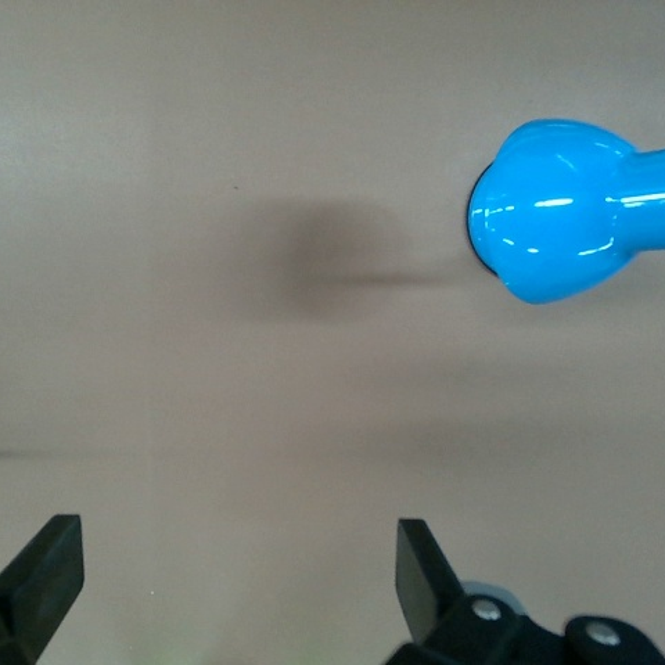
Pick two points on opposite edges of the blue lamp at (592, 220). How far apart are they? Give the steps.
Physical span ~ 9.3 cm
Opposite edges: (592, 125), (592, 286)
Apparent span = 286 - 125 = 161 px
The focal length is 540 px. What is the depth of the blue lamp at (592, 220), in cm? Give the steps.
Depth = focal length * physical span / apparent span = 540 * 9.3 / 161 = 31.2 cm
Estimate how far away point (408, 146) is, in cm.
54.1
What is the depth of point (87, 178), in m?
0.530
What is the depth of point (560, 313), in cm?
58.1
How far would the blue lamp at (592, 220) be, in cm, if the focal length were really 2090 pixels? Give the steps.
Depth = focal length * physical span / apparent span = 2090 * 9.3 / 161 = 120.7 cm
